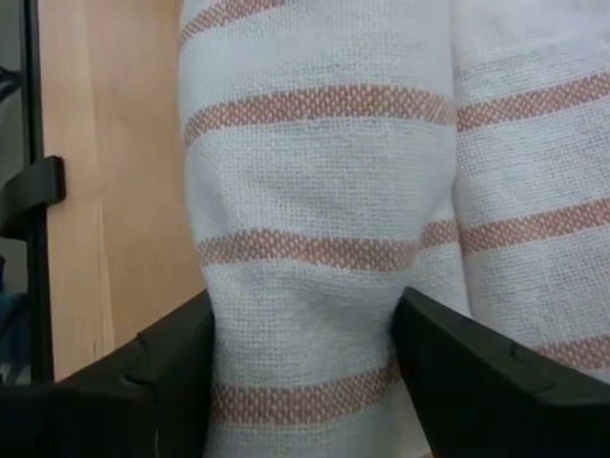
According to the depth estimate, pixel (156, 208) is 17.2 cm from the camera.
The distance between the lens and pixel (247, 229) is 9.0 cm.
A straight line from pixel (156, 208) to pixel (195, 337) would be 11.1 cm long.
